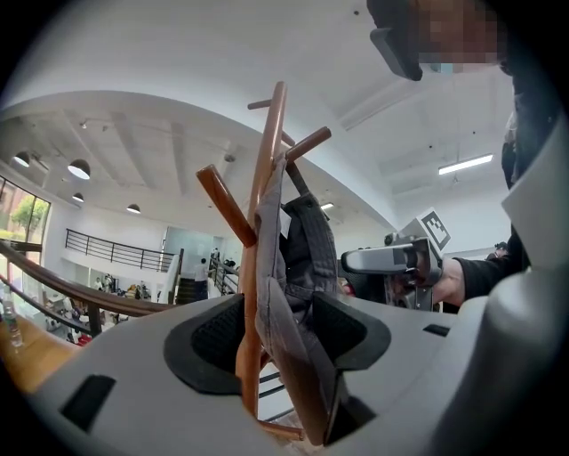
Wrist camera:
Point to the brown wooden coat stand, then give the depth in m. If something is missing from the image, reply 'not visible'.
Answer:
[268, 161], 0.16 m
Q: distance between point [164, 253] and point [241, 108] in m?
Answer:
6.05
